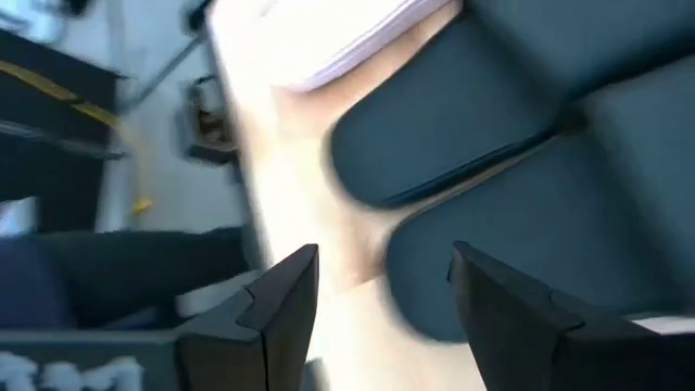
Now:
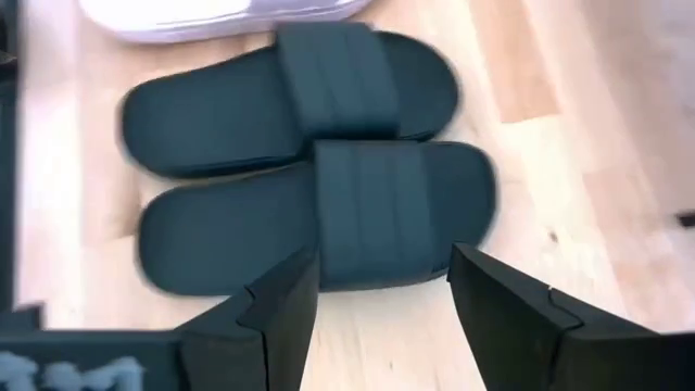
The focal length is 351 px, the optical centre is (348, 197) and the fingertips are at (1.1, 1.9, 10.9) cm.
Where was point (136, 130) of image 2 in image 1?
[348, 171]
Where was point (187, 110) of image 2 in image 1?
[389, 130]
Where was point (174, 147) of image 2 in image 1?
[389, 174]
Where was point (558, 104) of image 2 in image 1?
out of view
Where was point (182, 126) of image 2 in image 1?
[391, 149]
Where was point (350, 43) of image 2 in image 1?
out of view
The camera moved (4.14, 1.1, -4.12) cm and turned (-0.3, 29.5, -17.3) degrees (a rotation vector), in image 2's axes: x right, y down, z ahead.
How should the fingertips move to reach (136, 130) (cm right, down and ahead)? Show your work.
Same point in image 1: (348, 171)
Lens distortion: small, but the parallax is too slight for a reliable depth
Depth by eye ≈ 23.9 cm
Right of the camera ≈ -14.6 cm
Down from the camera ≈ -4.6 cm
Offset = (right, down, depth) − fingertips = (-14.6, -4.6, 23.9) − (1.1, 1.9, 10.9) = (-15.7, -6.5, 13.0) cm
Between the fingers? no
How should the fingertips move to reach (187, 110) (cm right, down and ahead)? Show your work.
Same point in image 1: (389, 130)
Lens distortion: small
Without the rotation = (389, 130) rotated by (0.3, -29.5, 17.3) degrees = (224, 111)
Shift in x = 224 − 187 = 37 px
Pixels from centre = 224 − 348 = -124 px
Depth = (focal length × move right − pixels from centre × move ahead) / shift = (351 × 4.14 − (-124) × (-4.12)) / 37 = (1453.14 − 510.88) / 37 = 942.26 / 37 = 25.5 cm
Right of the camera = (x − centre x) × depth / focal length = (187 − 348) × 25.5 / 351 = -11.7 cm
Down from the camera = (y − centre y) × depth / focal length = (110 − 197) × 25.5 / 351 = -6.3 cm
Offset = (right, down, depth) − fingertips = (-11.7, -6.3, 25.5) − (1.1, 1.9, 10.9) = (-12.8, -8.2, 14.6) cm
Between the fingers? no
